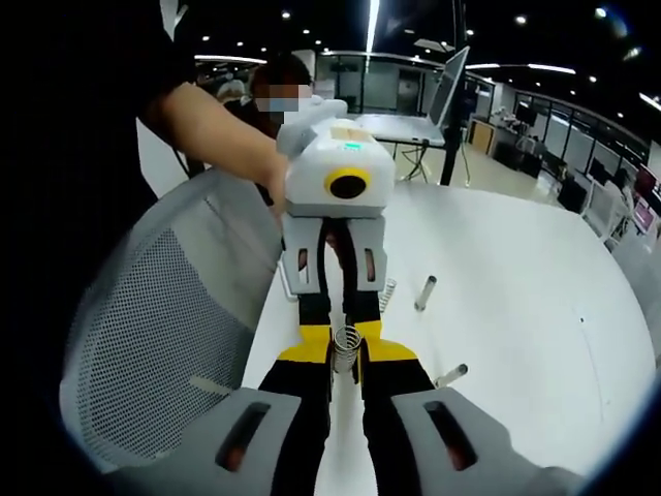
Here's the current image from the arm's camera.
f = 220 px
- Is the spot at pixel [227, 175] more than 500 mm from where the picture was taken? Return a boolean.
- False
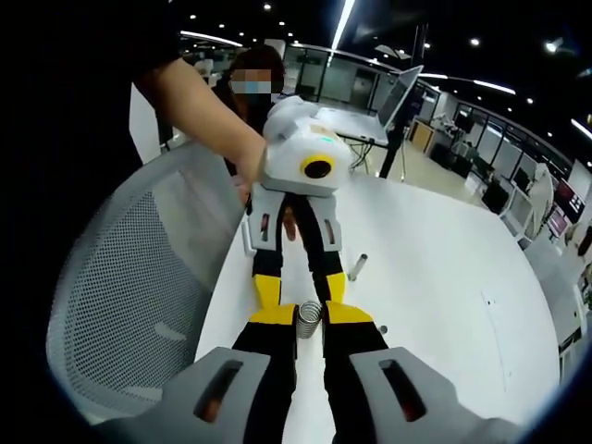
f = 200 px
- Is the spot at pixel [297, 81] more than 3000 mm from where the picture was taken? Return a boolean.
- True
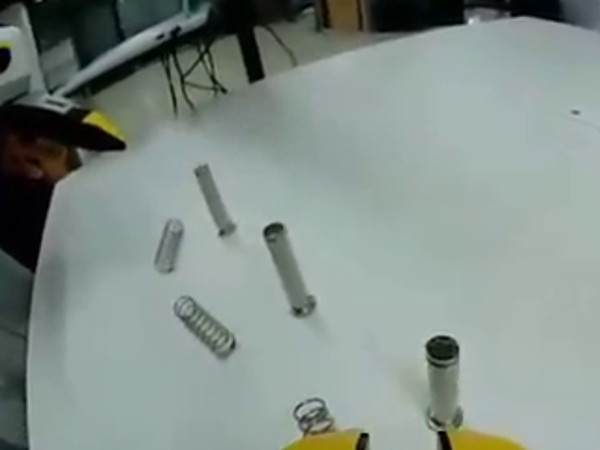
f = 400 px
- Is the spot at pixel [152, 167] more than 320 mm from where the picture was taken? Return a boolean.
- True
